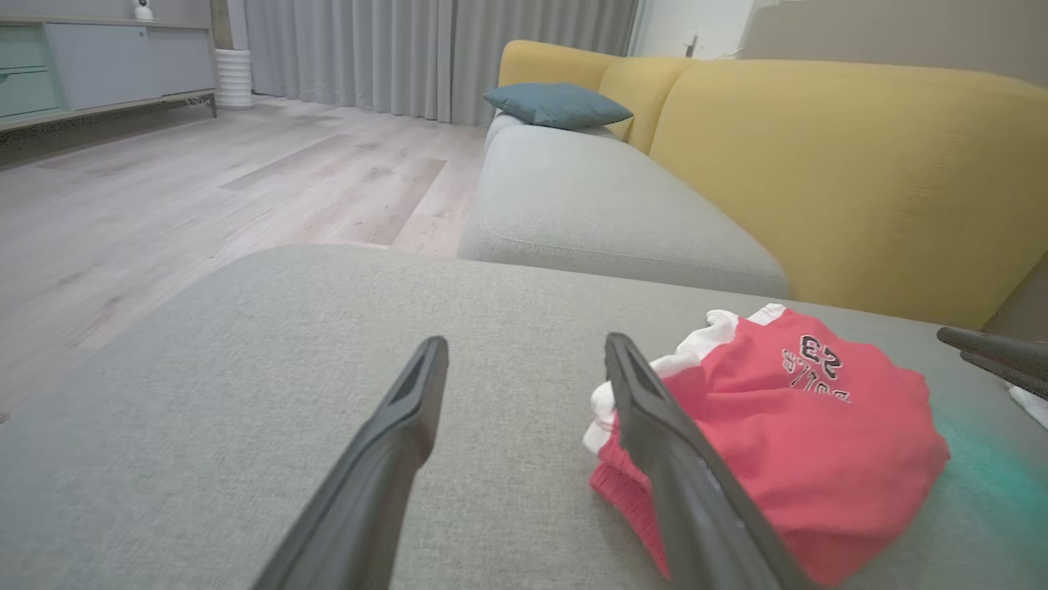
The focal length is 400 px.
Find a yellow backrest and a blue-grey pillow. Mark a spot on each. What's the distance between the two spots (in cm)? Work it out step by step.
Yellow backrest: pixel (859, 163), depth ≈ 60.9 cm
Blue-grey pillow: pixel (557, 105), depth ≈ 155.4 cm
Offset in the image plane ≈ 69.8 cm
Depth offset = 155.4 - 60.9 = 94.5 cm
Distance = √(offset in the image plane² + depth offset²) = √(69.8² + 94.5²) = 117.5 cm
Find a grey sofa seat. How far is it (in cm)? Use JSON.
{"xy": [606, 205], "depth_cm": 71.3}
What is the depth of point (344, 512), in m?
0.061
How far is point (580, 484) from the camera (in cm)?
21.5
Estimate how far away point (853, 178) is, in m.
0.616
